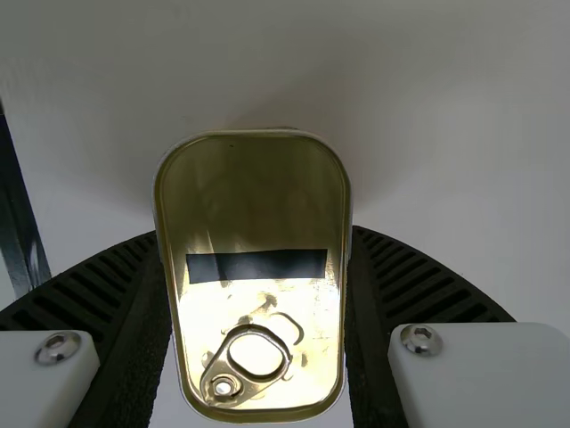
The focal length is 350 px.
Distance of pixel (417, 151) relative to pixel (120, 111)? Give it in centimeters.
12.0 centimeters
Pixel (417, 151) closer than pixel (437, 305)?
no
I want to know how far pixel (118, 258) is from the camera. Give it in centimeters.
9.8 centimeters
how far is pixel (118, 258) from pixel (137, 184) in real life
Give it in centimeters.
5.5 centimeters
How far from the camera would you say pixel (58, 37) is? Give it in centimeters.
12.7 centimeters
